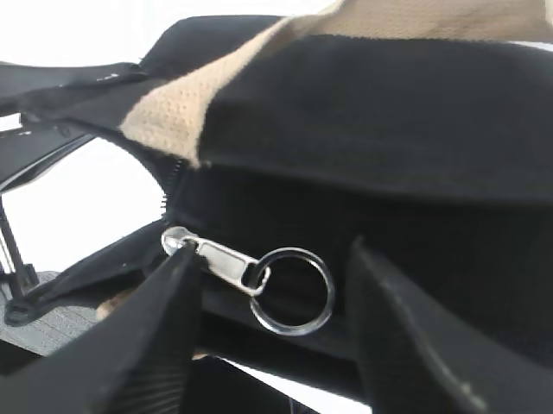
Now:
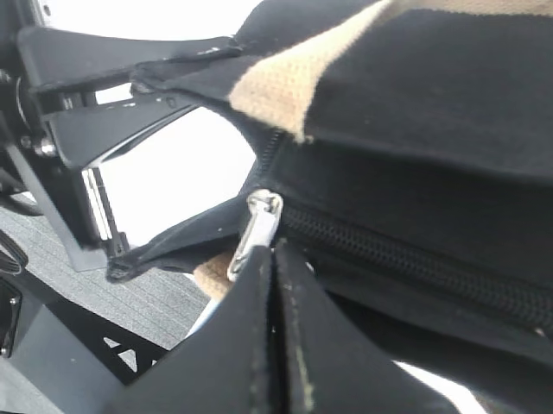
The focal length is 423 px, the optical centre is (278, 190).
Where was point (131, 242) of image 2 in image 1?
[42, 274]
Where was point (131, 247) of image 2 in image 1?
[41, 279]
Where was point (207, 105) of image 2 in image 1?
[101, 135]
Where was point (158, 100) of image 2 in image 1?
[55, 128]
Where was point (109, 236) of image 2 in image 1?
[12, 270]
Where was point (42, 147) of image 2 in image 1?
out of view
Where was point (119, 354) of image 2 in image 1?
hidden
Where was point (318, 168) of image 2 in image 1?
[215, 193]
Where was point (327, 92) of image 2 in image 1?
[220, 118]
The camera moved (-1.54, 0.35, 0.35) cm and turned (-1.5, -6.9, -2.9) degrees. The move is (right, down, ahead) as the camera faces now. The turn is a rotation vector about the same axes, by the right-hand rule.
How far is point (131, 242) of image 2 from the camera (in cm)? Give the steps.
Same point in image 1: (42, 274)
Lens distortion: small
Without the rotation = (42, 274) rotated by (1.5, 6.9, 2.9) degrees = (102, 248)
Disparity in x = 102 - 131 = -29 px
Pixels from centre = 102 - 278 = -176 px
Depth = (focal length * move right - pixels from centre * move ahead) / disparity = (423 * (-1.54) - (-176) * 0.35) / (-29) = (-651.42 - (-61.6)) / (-29) = -589.82 / (-29) = 20.3 cm
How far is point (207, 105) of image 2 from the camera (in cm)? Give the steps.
Same point in image 1: (101, 135)
Lens distortion: small
Without the rotation = (101, 135) rotated by (1.5, 6.9, 2.9) degrees = (161, 119)
Disparity in x = 161 - 207 = -46 px
Pixels from centre = 161 - 278 = -117 px
Depth = (focal length * move right - pixels from centre * move ahead) / disparity = (423 * (-1.54) - (-117) * 0.35) / (-46) = (-651.42 - (-40.95)) / (-46) = -610.47 / (-46) = 13.3 cm
